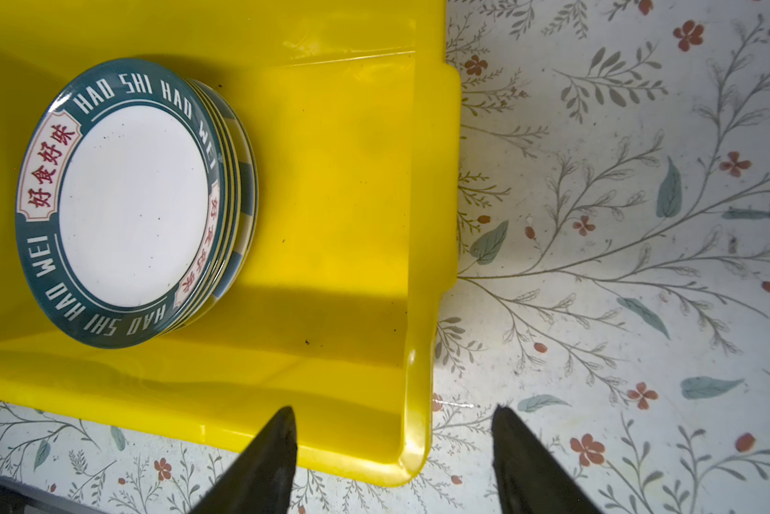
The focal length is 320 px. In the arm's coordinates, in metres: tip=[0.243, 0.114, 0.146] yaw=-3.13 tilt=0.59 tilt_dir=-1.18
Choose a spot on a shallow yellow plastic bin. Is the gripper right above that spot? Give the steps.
Shallow yellow plastic bin: at (316, 48)
Where the gripper would land: (414, 382)
Error right in the image ≈ -0.083 m
Error up in the image ≈ 0.194 m
Image right, in the arm's axes = (cos(yaw), sin(yaw)) = (cos(-3.13), sin(-3.13)) = (-1.000, -0.012)
Image up, in the arm's axes = (-sin(yaw), cos(yaw)) = (0.012, -1.000)
Move = error right × image right + error up × image up = -0.083 × (-1.000, -0.012) + 0.194 × (0.012, -1.000) = (0.085, -0.193) m
Target = tip + move = (0.243, 0.114) + (0.085, -0.193) = (0.328, -0.079) m
Distance to move = √(0.085² + (-0.193)²) = 0.211 m
Lined up (within 0.02 m)? 0.211 ≥ 0.02, so no
